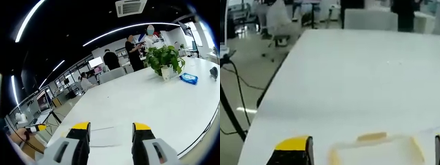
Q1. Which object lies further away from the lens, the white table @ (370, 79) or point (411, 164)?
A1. the white table @ (370, 79)

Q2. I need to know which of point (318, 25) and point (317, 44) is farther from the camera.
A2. point (318, 25)

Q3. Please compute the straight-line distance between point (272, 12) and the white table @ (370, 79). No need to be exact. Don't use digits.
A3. one thousand eight hundred thirty-five millimetres

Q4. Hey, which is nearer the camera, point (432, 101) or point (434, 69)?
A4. point (432, 101)

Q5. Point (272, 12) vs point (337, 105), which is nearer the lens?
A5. point (337, 105)

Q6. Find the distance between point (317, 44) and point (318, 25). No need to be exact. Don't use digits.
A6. two thousand nine hundred millimetres

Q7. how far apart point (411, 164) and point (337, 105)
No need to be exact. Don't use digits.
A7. two hundred forty-six millimetres

